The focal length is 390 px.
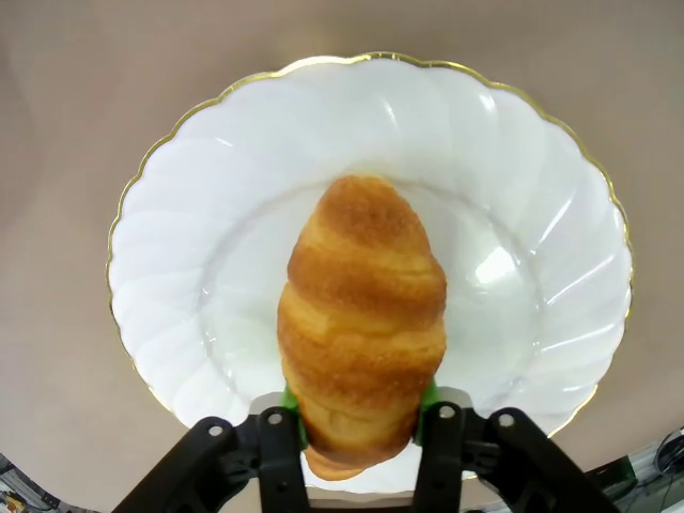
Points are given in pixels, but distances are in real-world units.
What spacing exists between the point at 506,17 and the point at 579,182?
56mm

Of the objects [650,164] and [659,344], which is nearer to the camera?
[650,164]

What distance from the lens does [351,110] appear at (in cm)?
10.2

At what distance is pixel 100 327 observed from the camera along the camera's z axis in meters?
0.174

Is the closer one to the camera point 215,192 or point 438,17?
point 438,17

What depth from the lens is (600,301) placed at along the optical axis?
0.415 feet

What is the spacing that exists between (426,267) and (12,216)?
198 millimetres

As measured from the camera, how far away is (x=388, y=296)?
0.319 ft

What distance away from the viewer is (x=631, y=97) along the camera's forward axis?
0.324 ft

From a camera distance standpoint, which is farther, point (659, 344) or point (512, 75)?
point (659, 344)

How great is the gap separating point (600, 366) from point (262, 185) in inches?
6.20

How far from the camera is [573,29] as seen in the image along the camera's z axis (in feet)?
0.300

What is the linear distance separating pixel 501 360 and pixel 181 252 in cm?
13.6

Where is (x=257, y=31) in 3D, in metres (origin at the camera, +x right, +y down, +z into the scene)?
(-0.027, -0.072, 0.103)

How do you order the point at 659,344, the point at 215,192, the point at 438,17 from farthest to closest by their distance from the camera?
the point at 659,344, the point at 215,192, the point at 438,17

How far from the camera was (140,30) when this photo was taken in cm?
10.3

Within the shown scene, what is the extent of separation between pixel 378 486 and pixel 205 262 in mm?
165

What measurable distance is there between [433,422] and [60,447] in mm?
373

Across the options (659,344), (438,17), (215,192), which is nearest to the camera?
(438,17)

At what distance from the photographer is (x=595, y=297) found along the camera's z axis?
0.413 ft

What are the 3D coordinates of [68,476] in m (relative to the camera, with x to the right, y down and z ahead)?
(-0.315, 0.244, 0.315)

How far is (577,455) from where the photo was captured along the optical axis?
206 mm

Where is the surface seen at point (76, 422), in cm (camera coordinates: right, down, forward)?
(-21.1, 12.6, 23.6)
